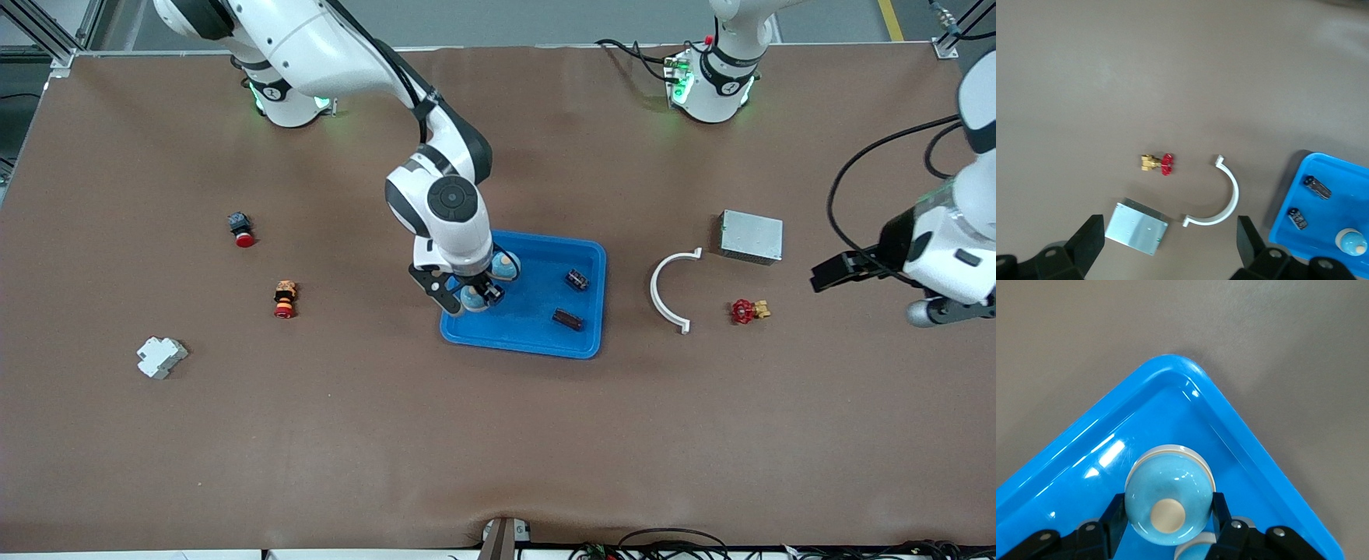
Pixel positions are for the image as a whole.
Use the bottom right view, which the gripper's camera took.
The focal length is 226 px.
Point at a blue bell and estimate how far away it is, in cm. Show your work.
Position in the image: (1168, 494)
Edges: (1170, 444), (1170, 545)
Span in the image = 545 - 444 = 101 px
Physical span ≈ 6.4 cm
Distance = focal length * physical span / span in the image = 226 * 6.4 / 101 = 14.3 cm
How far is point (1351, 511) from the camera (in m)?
0.23
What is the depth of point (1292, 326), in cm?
21.0
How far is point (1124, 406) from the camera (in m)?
0.20
